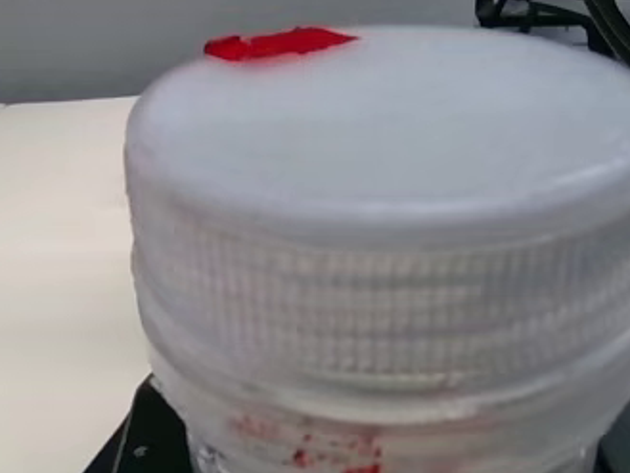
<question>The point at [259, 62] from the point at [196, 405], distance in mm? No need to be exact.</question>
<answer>Roughly 29 millimetres in a straight line.</answer>
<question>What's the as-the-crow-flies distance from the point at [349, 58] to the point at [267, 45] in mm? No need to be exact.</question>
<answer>That's roughly 8 millimetres.</answer>
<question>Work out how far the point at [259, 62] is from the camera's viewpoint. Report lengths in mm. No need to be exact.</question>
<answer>65 millimetres or so.</answer>
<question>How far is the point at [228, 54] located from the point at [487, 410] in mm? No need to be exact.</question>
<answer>approx 37 millimetres</answer>
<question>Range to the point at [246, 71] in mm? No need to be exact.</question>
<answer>It's 64 millimetres away.</answer>
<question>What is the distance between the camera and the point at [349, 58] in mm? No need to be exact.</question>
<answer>That's 66 millimetres.</answer>
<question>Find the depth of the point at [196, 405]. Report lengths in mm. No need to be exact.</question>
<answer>About 57 millimetres.</answer>
